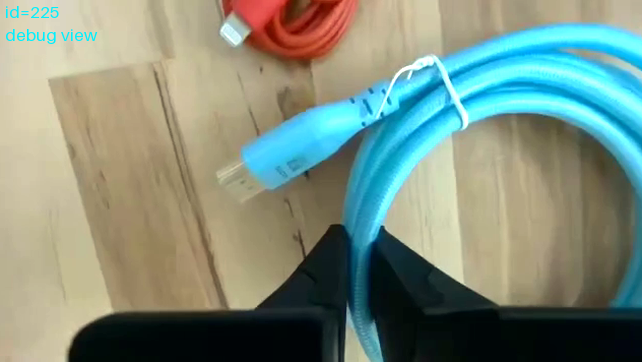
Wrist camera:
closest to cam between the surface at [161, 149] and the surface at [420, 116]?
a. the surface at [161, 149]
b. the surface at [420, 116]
b
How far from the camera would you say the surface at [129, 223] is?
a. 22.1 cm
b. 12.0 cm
b
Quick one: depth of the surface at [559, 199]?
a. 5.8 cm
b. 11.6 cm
b
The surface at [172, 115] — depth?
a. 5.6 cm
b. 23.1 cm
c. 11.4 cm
c
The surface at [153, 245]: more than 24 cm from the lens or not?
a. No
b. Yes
a
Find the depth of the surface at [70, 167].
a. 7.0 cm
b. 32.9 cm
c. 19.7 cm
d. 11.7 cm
d
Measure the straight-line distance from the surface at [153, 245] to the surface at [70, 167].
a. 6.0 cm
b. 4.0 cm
b
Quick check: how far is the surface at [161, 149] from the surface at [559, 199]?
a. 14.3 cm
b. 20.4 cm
a
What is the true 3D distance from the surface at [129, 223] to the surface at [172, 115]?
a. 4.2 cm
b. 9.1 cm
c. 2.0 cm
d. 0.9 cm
a
